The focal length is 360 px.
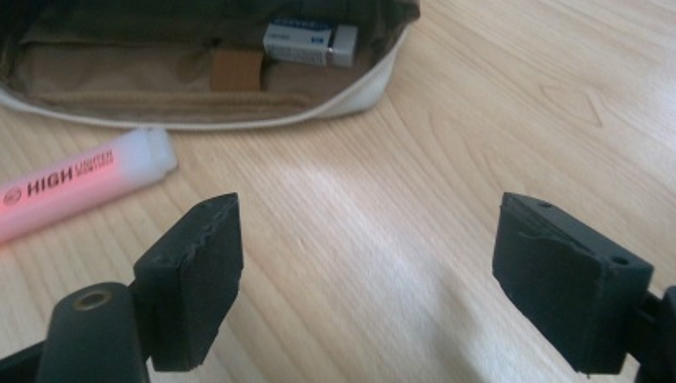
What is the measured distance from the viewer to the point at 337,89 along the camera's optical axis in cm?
16.0

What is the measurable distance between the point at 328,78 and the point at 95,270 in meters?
0.127

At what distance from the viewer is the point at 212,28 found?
7.21 inches

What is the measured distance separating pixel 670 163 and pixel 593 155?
29 millimetres

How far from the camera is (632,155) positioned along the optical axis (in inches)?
5.87

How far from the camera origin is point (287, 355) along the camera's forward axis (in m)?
0.124

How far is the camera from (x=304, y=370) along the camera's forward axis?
121 millimetres

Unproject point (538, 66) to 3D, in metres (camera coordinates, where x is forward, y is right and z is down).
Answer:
(0.173, 0.098, -0.061)

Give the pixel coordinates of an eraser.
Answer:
(310, 41)

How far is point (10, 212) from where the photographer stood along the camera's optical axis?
0.142 meters

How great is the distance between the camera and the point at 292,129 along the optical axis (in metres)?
0.166

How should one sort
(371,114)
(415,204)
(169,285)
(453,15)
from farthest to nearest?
(453,15) > (371,114) > (415,204) > (169,285)

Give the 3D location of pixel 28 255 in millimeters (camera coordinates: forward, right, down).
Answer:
(147, -129, 27)

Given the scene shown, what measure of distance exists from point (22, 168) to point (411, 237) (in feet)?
0.597

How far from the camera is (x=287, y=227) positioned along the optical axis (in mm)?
145

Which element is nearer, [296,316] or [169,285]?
[169,285]

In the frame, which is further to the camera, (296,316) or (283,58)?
(283,58)

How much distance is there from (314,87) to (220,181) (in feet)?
0.194
